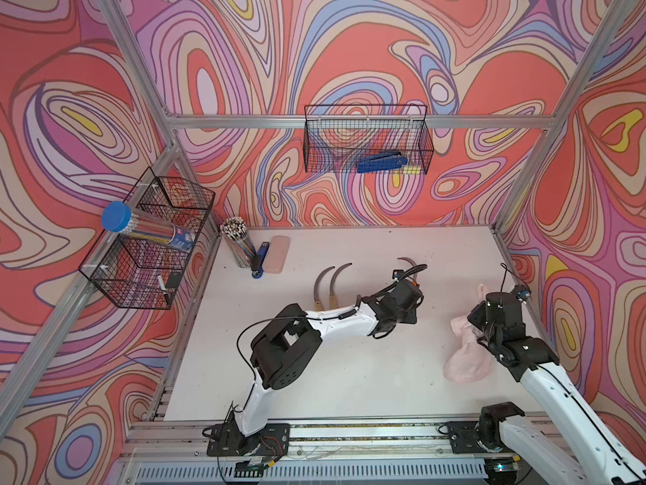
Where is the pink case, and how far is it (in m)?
(275, 261), 1.087 m
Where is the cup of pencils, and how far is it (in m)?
(234, 230), 0.966 m
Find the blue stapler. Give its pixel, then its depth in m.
(256, 260), 1.075 m
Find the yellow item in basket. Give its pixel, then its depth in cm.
(408, 169), 86.0 cm
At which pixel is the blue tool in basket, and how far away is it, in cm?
(395, 159), 87.5 cm
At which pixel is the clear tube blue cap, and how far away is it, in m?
(117, 216), 0.635 m
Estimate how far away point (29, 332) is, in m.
0.533
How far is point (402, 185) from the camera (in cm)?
112.4
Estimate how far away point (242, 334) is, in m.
0.510
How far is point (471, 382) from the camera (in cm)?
79.6
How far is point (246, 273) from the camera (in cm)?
108.4
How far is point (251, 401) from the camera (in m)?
0.573
